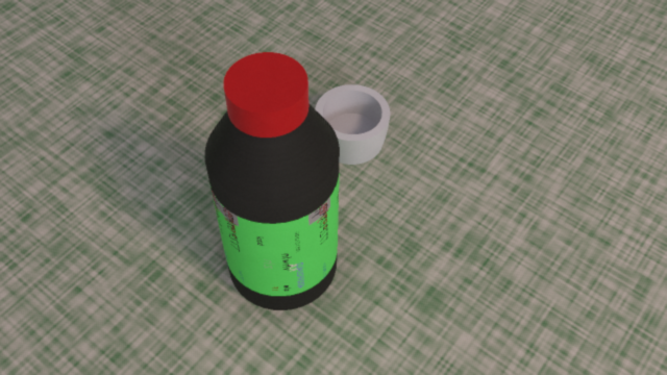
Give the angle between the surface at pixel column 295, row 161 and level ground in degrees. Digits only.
61
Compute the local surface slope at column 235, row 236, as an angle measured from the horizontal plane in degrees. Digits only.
90
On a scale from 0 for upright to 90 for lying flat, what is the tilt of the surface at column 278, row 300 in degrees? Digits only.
0
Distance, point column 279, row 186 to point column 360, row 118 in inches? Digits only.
6
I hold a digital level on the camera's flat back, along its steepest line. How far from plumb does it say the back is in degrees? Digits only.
54
